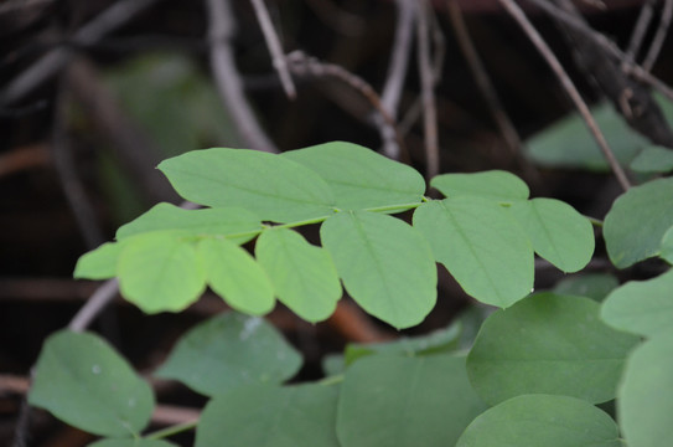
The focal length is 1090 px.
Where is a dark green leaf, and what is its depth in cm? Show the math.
Pixel: (250, 184)
Opposite edges: (159, 165), (334, 200)
Span in the image = √((334 - 159)² + (200 - 165)²) = 178 px
Physical span ≈ 4.2 cm
Depth = focal length · physical span / span in the image = 1090 · 4.2 / 178 = 25.7 cm
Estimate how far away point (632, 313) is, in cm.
22.1
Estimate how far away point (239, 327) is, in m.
0.358
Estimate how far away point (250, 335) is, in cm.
35.6
